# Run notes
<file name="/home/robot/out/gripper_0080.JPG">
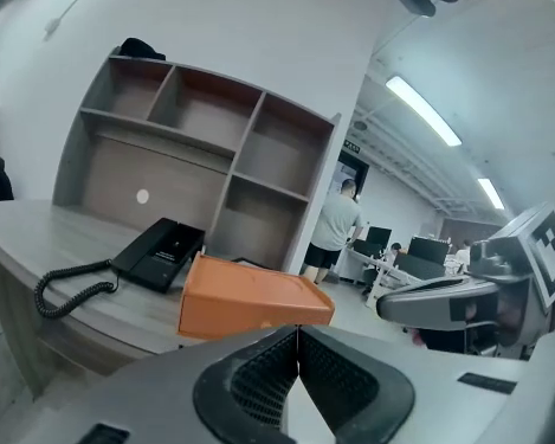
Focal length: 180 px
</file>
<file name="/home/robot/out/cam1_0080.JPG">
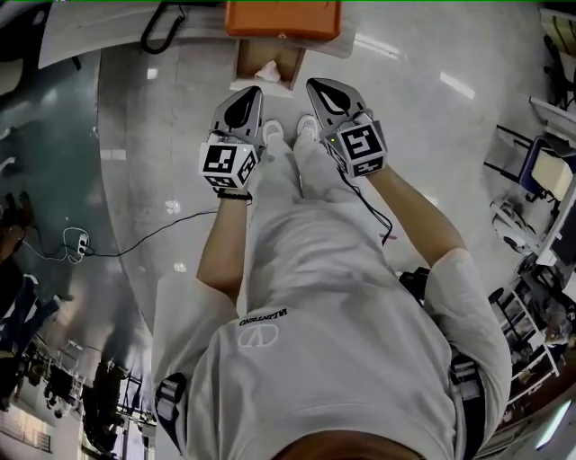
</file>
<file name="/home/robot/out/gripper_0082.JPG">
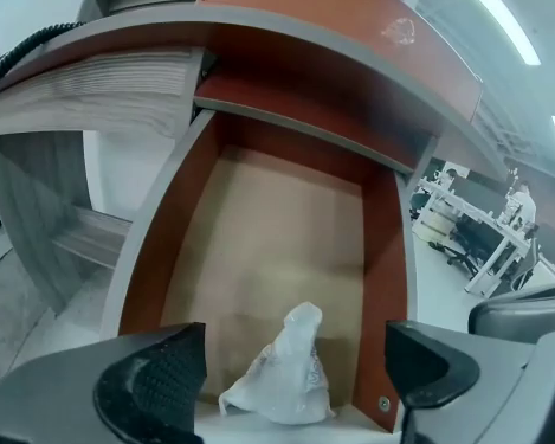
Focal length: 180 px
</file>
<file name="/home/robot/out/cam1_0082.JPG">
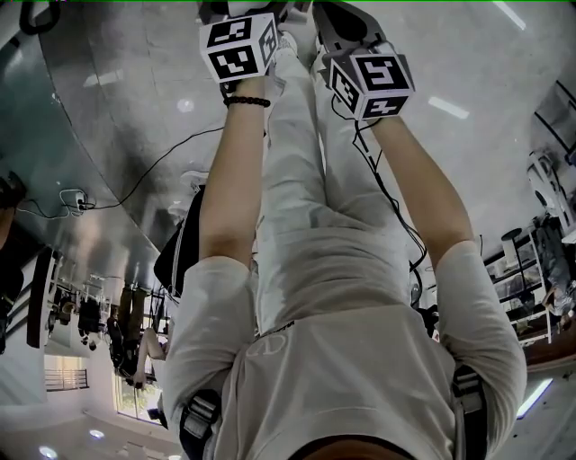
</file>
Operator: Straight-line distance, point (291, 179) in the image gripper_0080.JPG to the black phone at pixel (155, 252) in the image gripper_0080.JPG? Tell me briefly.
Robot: Roughly 19.5in in a straight line.
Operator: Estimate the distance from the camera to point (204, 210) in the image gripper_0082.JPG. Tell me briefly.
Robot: About 6.1in.
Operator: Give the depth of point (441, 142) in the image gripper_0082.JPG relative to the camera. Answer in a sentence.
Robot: I'd estimate 5.0in.
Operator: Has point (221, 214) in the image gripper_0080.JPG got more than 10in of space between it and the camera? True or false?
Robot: True.
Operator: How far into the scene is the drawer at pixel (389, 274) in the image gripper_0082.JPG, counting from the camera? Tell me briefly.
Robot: Approximately 5.0in.
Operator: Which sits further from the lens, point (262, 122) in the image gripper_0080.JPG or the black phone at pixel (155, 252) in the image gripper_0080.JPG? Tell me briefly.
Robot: Point (262, 122) in the image gripper_0080.JPG, I'd say.
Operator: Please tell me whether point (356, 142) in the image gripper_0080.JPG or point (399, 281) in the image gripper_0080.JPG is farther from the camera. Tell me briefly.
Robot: Looks like point (356, 142) in the image gripper_0080.JPG.
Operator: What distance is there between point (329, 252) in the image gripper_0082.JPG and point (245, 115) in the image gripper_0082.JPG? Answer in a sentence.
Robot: The distance is about 5.6in.
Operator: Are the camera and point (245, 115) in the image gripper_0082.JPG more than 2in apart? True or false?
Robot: True.
